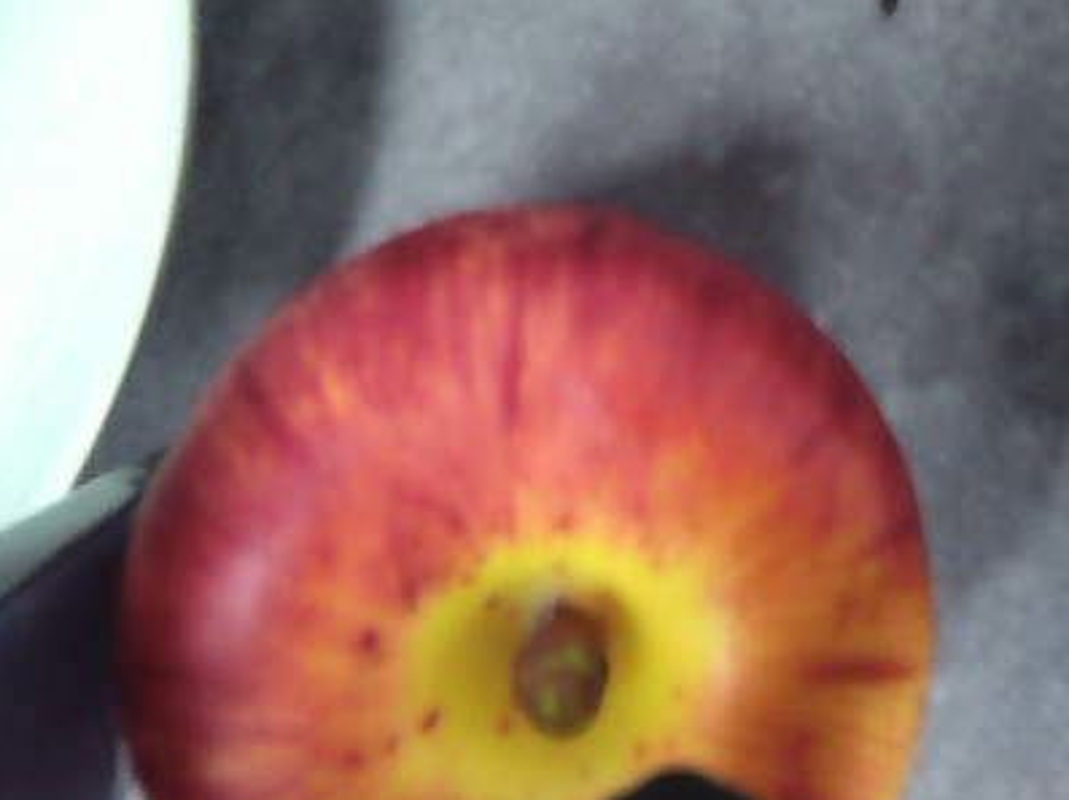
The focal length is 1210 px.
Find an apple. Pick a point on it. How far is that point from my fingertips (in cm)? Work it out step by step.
Where the fingertips would meet: pixel (658, 462), depth: about 13.4 cm
Apple: pixel (534, 529), depth: about 9.0 cm
Forward = object depth - fingertip depth = 9.0 - 13.4 = -4.4 cm
Right of the fingertips: about -0.9 cm
Down from the fingertips: about -0.4 cm
Straight-line distance = sqrt(forward^2 + right^2 + down^2) = sqrt((-4.4)^2 + (-0.9)^2 + (-0.4)^2) = 4.5 cm
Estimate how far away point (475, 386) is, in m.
0.090
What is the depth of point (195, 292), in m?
0.160
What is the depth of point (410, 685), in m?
0.090
